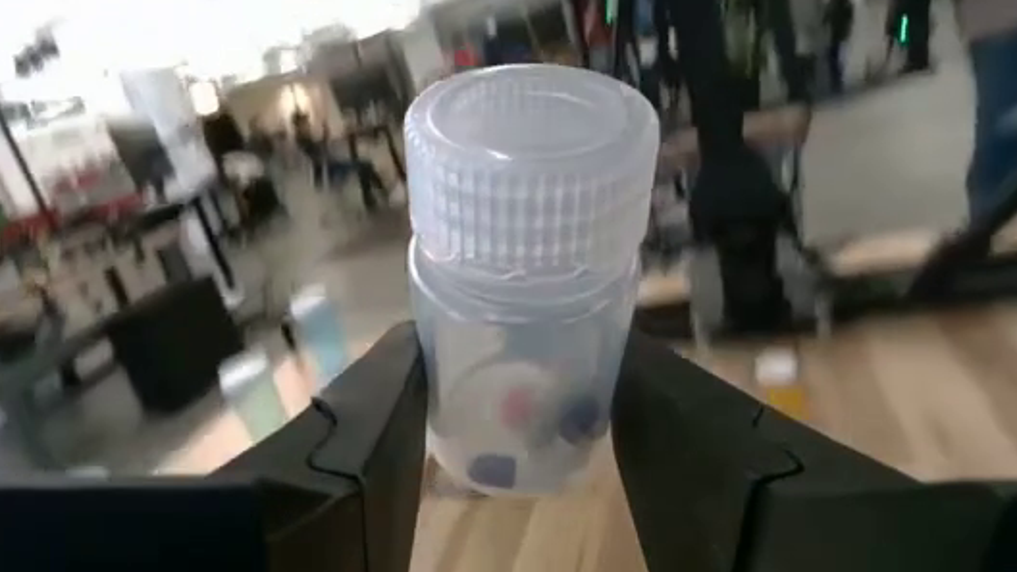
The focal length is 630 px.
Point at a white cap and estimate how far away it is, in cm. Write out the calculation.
Location: (532, 135)
Endpoints: (409, 171), (653, 171)
Size in the image = 653 - 409 = 244 px
True size ≈ 3.0 cm
Distance = focal length · true size / size in the image = 630 · 3.0 / 244 = 7.7 cm
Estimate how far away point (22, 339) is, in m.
3.133
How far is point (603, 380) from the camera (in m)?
0.093
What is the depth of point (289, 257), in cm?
464.7
